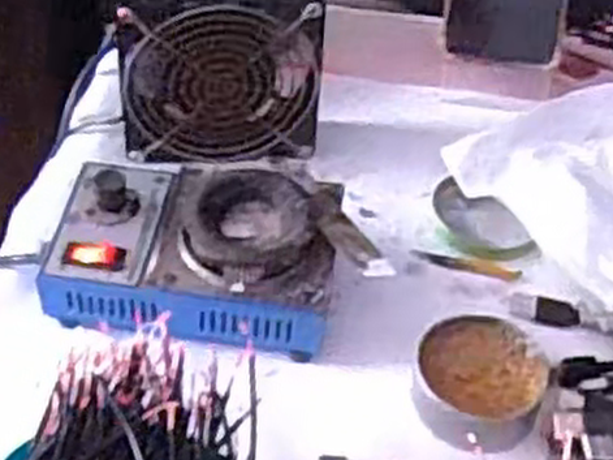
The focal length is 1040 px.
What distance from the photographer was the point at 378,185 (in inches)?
25.27

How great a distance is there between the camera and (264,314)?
1.741 ft

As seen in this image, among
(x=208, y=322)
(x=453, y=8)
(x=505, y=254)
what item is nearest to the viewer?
(x=208, y=322)

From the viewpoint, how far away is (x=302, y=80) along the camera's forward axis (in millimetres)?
626

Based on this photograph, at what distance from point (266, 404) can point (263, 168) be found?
13.1cm

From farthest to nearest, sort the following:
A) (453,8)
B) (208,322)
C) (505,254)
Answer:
(453,8), (505,254), (208,322)

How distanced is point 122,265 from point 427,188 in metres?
0.20

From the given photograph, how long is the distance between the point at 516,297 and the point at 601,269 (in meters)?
0.05

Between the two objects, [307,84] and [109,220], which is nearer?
[109,220]

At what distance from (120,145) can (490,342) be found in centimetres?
26.2

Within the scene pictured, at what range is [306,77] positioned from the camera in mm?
627

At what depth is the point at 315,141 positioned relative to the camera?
25.97 inches

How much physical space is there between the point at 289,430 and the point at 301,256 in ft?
0.29

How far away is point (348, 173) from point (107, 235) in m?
0.17

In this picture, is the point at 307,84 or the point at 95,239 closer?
the point at 95,239

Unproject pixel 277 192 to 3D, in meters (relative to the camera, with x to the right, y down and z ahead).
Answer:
(-0.015, -0.020, 0.552)

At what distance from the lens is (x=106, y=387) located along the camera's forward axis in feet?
1.50

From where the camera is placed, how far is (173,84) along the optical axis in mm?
608

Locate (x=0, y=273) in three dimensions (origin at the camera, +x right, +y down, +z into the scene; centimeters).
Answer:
(-17.3, 2.5, 58.1)

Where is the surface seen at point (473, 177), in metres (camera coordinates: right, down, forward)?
(0.099, -0.031, 0.628)

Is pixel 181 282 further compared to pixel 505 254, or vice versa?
pixel 505 254

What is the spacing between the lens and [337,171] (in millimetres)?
653

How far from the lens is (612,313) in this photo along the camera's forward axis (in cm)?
55.7
